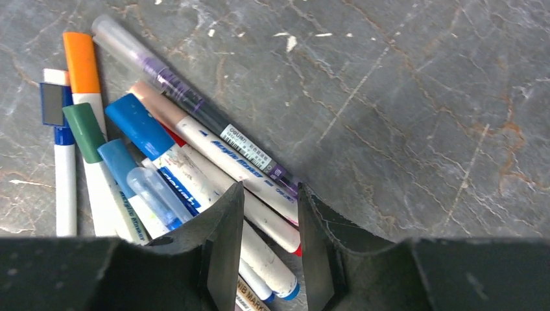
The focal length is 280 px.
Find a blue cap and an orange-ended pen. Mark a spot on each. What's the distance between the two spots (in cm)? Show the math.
Blue cap: pixel (126, 111), depth ~ 12.7 cm
Orange-ended pen: pixel (79, 52), depth ~ 14.2 cm
Gap across the image ~ 4.6 cm
Depth gap = 14.2 - 12.7 = 1.5 cm
Distance = sqrt(gap across the image**2 + depth gap**2) = sqrt(4.6**2 + 1.5**2) = 4.8 cm
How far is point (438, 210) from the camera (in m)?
0.164
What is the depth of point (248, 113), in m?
0.155
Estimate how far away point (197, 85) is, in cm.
15.3
